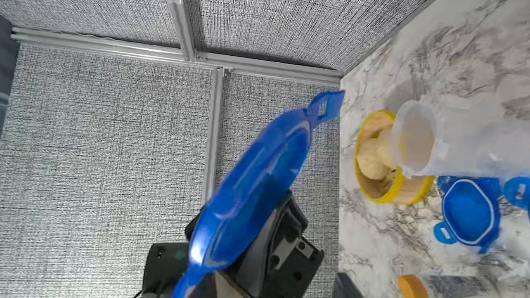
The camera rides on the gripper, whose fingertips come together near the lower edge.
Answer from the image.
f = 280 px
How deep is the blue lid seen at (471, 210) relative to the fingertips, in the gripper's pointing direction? 243 mm.
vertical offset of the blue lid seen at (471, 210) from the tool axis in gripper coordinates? Down by 179 mm.
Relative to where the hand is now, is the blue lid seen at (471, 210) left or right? Right.
